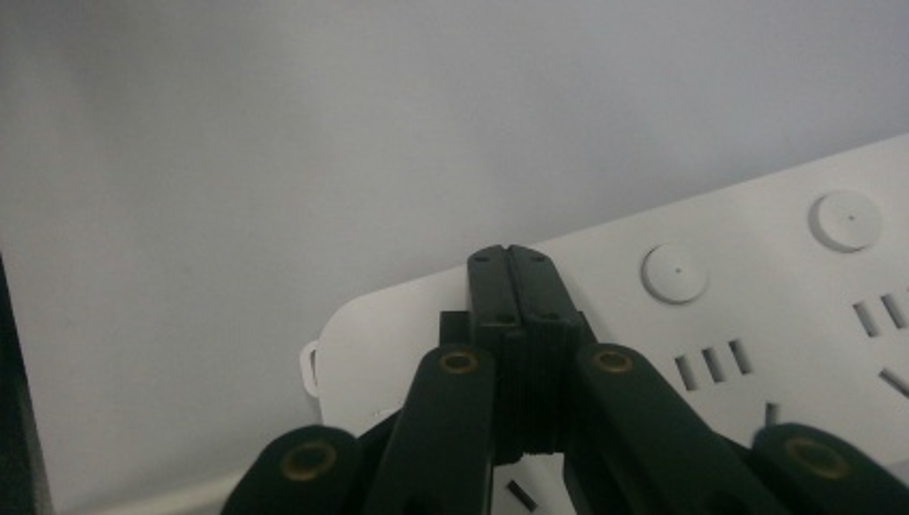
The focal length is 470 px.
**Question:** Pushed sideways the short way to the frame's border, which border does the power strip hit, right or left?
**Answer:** Right.

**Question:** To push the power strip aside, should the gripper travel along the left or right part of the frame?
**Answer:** Right.

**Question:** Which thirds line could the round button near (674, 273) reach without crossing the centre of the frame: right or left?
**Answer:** Right.

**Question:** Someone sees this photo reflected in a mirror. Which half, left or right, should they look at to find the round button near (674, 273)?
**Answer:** Left.

